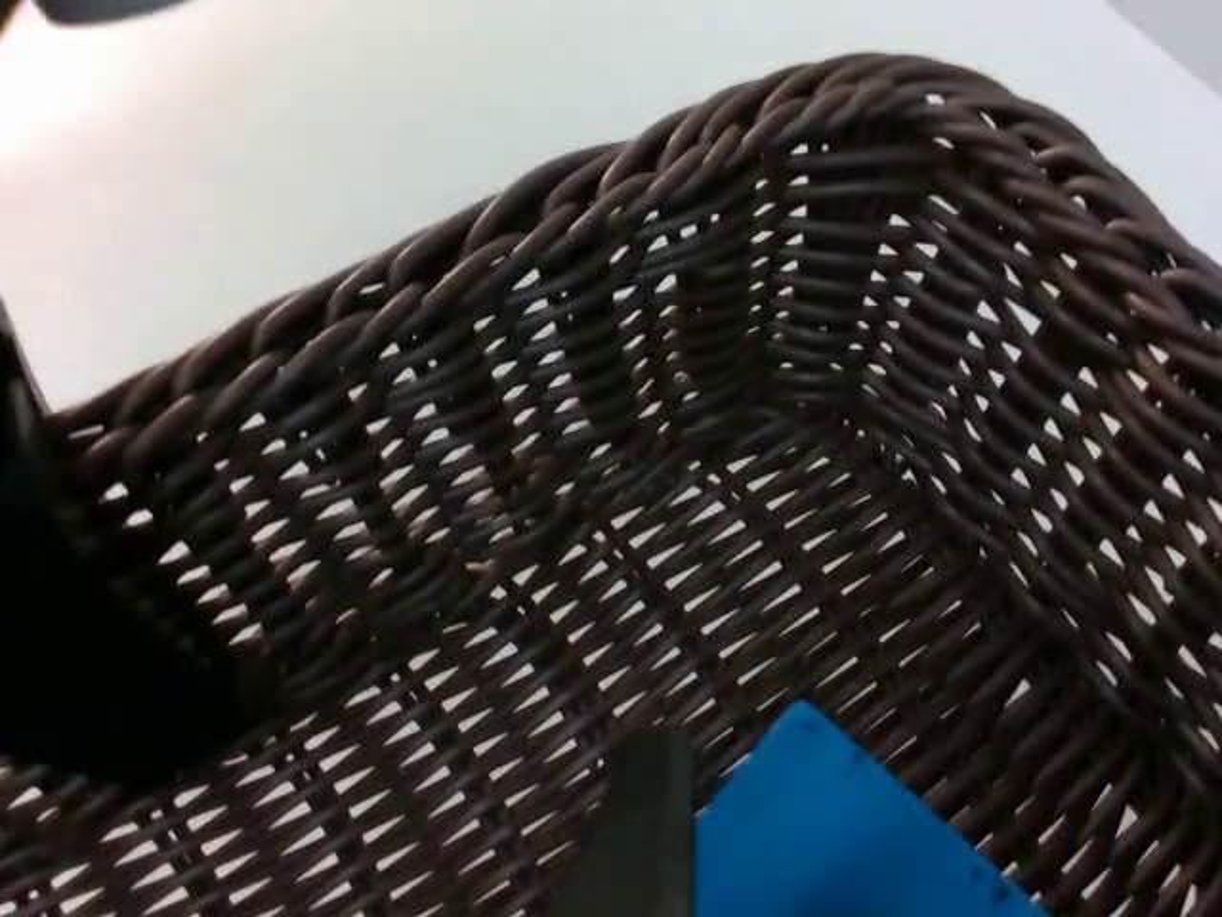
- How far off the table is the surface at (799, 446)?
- 5.7 centimetres
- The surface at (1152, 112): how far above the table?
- 0.0 centimetres
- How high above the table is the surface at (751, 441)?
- 6.2 centimetres
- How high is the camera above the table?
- 35.4 centimetres
